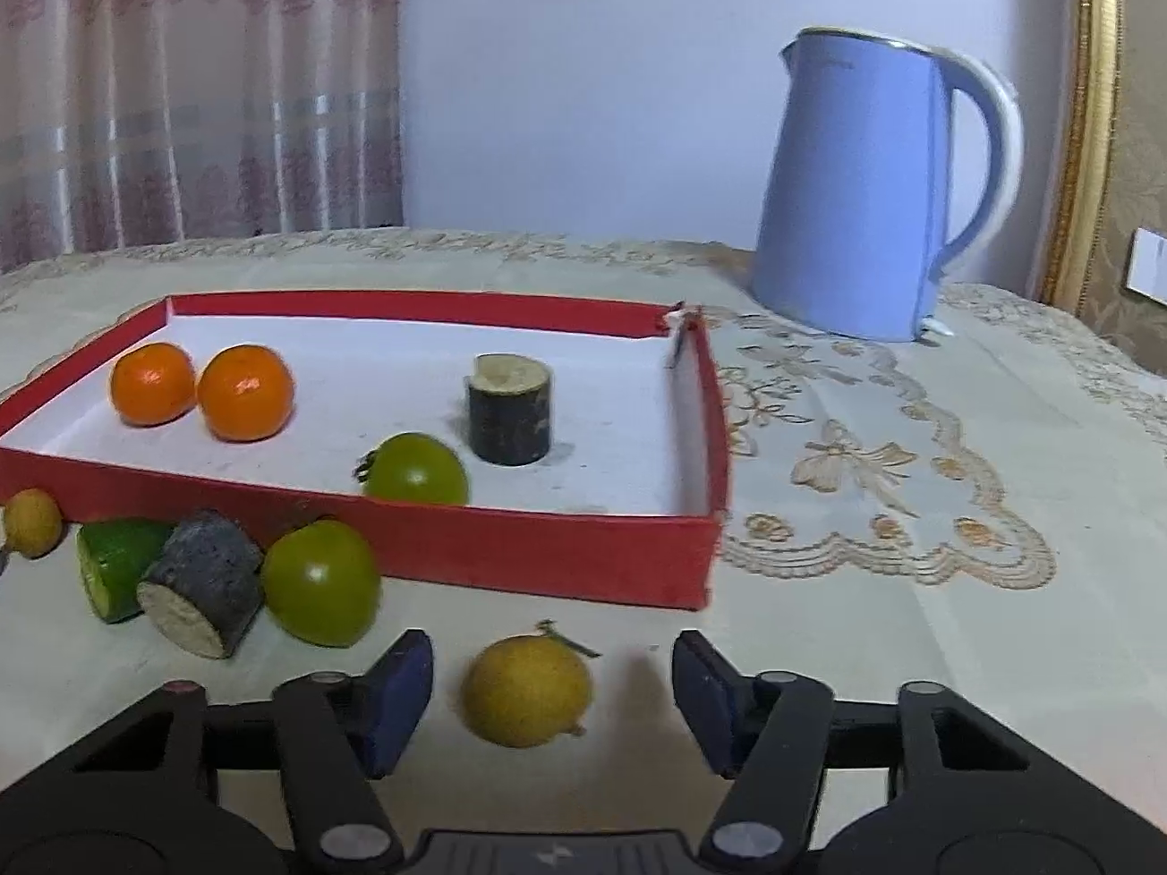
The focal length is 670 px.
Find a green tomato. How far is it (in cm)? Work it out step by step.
Pixel: (412, 468)
Edges: (360, 463), (466, 471)
Span in the image = √((466 - 360)² + (471 - 463)²) = 106 px
True span ≈ 3.6 cm
Distance from the camera = focal length · true span / span in the image = 670 · 3.6 / 106 = 22.8 cm
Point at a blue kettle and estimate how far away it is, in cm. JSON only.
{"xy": [854, 254], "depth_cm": 43.0}
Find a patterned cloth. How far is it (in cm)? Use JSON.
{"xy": [998, 513], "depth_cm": 26.0}
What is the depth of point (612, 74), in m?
1.027
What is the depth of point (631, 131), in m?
1.070
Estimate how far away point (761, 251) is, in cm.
49.4
